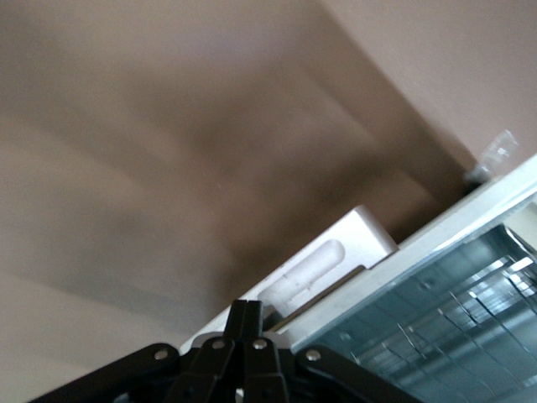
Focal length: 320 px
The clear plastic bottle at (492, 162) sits 28cm from the camera.
